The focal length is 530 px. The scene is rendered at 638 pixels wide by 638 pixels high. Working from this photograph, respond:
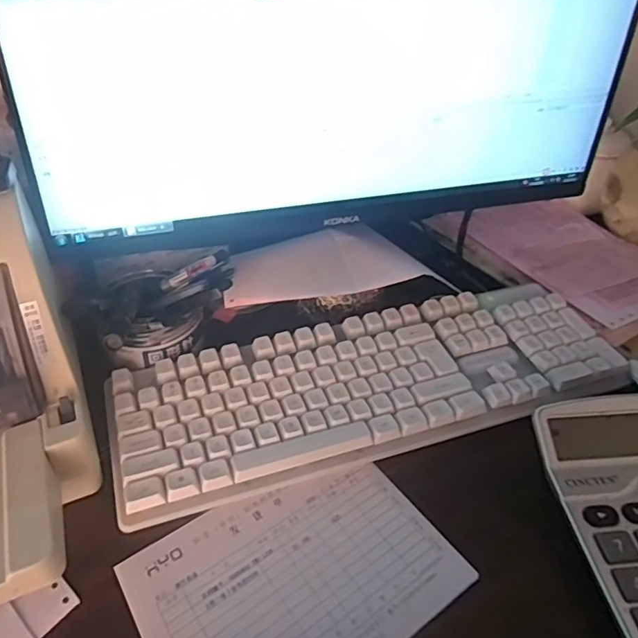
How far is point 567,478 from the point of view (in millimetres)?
392

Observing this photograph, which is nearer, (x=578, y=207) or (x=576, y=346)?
(x=576, y=346)

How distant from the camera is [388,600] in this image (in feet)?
1.144

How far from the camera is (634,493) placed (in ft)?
1.279

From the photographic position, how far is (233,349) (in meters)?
0.456

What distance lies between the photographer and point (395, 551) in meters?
0.372

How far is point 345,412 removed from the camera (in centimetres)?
42.5

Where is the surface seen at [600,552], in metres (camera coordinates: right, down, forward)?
(0.172, 0.143, 0.361)

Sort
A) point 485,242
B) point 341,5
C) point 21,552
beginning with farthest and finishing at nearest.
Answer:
point 485,242 > point 341,5 > point 21,552

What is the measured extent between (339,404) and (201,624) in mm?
178

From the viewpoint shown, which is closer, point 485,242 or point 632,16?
point 632,16

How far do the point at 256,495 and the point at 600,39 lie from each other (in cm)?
50.2

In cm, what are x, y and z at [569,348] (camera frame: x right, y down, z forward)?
(22.0, 2.4, 50.1)

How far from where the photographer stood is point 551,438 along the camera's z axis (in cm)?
40.3

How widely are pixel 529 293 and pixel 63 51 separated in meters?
0.468

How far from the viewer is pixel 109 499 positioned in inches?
14.67

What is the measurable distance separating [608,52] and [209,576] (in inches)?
22.09

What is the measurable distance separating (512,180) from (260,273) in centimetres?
28.3

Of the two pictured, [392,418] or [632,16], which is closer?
[392,418]

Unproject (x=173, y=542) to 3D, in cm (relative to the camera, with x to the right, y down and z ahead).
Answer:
(-10.1, 15.0, 36.2)

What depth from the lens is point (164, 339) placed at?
1.479ft

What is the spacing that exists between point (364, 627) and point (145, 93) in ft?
1.321

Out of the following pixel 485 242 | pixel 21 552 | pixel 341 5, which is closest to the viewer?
pixel 21 552
